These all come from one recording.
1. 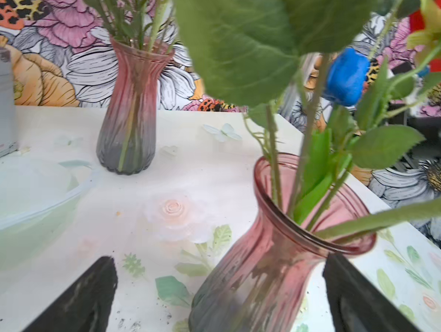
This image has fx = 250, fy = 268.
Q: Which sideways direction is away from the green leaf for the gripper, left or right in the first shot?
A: left
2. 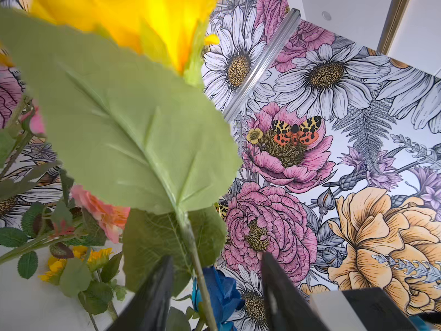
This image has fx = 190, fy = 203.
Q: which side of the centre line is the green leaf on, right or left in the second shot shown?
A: left
